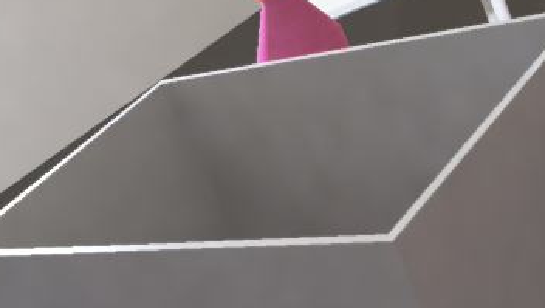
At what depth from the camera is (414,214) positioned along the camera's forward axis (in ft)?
1.556

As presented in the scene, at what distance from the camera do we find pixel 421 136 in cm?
69.1

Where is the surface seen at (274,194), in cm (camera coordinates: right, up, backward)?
(0.1, -2.6, -78.4)

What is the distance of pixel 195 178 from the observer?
0.803 m

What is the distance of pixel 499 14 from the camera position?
8.541 ft

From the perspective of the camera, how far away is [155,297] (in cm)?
56.8

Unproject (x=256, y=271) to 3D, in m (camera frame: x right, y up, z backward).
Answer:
(-0.007, -0.050, -0.517)

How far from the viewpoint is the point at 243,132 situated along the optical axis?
76.9 centimetres

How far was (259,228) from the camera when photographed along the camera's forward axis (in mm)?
810

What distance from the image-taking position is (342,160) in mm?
734

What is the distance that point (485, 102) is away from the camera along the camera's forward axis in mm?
654

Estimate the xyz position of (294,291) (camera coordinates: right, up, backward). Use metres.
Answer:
(0.009, -0.057, -0.510)
